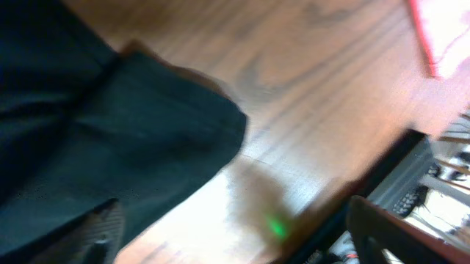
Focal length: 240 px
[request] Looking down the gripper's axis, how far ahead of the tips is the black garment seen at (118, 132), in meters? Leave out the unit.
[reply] 0.051
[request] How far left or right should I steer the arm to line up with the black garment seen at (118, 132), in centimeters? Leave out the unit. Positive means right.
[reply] -6.6
